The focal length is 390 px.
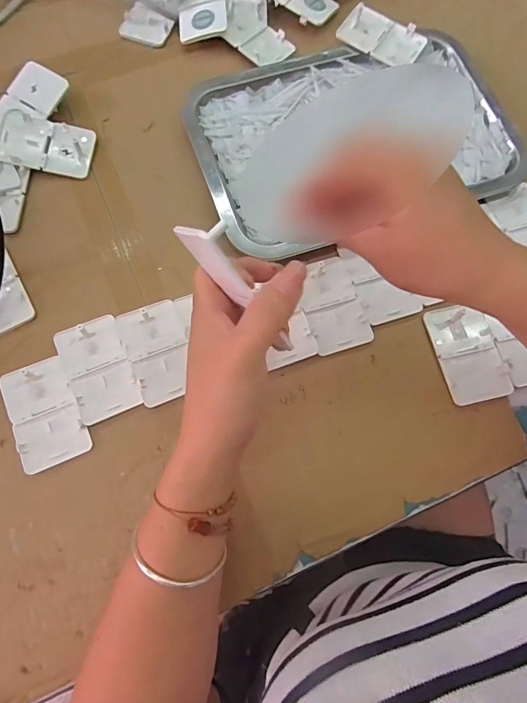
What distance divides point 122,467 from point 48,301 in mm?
164

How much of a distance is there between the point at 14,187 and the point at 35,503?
0.29 meters

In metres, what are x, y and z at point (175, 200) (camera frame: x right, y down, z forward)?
(-0.085, -0.145, 0.379)

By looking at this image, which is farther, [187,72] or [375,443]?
[187,72]

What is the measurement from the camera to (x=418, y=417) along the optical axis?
324 millimetres

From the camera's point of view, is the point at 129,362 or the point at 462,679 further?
the point at 129,362

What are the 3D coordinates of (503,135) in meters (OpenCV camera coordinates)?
(0.240, -0.215, 0.400)

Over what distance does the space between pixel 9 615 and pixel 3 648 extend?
20 mm

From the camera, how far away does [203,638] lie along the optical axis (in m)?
0.23

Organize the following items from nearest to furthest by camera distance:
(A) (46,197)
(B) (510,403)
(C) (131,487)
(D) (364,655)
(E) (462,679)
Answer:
1. (E) (462,679)
2. (D) (364,655)
3. (C) (131,487)
4. (B) (510,403)
5. (A) (46,197)

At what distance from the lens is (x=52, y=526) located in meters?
0.29

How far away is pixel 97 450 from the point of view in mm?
308

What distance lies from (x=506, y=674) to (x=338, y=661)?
76 mm

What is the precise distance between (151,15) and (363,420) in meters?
0.50

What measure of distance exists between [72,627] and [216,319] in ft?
0.80

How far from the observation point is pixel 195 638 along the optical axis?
0.23 m

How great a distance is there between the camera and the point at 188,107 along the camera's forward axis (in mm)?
393

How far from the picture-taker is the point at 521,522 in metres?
0.86

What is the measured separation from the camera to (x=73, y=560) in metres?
0.28

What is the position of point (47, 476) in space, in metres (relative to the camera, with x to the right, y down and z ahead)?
(-0.170, 0.098, 0.300)

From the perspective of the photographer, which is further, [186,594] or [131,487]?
[131,487]

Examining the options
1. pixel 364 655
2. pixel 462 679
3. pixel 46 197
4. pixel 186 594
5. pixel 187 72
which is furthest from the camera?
pixel 187 72

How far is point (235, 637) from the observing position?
0.43m
